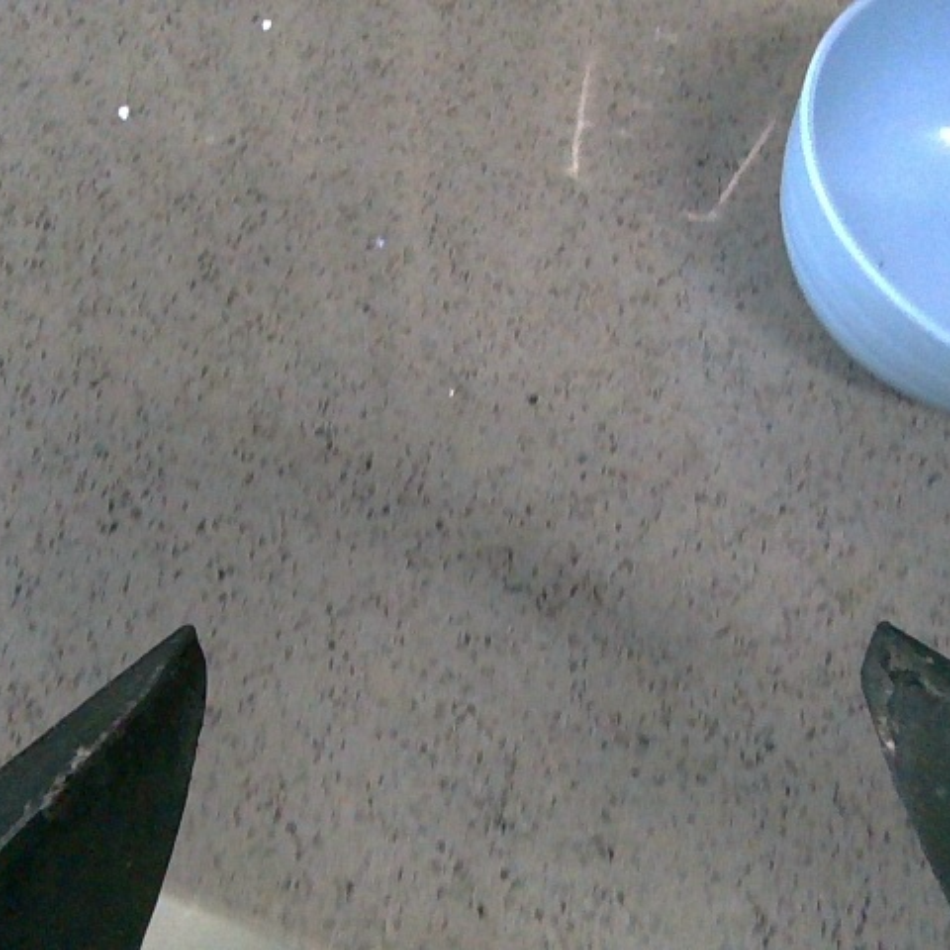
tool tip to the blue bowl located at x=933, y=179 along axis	19.0cm
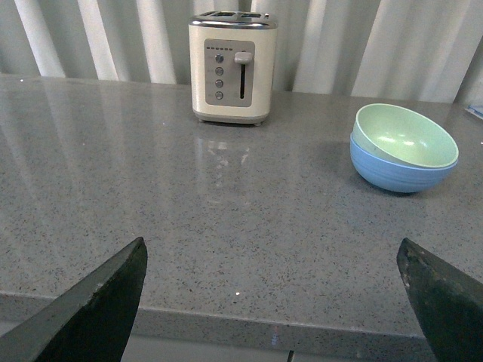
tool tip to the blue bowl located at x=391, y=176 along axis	24.6cm
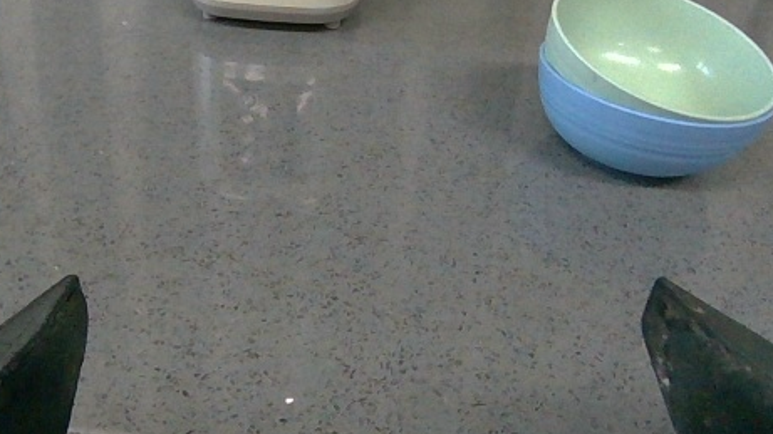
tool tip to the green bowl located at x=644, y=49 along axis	35.0cm
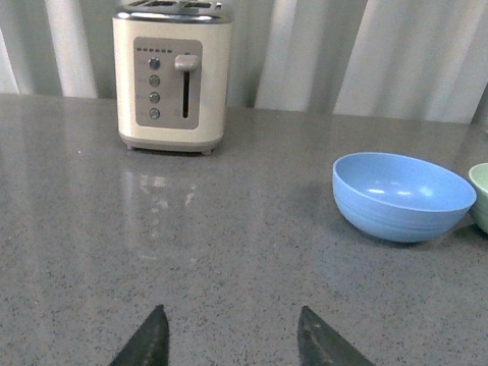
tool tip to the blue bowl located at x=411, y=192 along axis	32.8cm
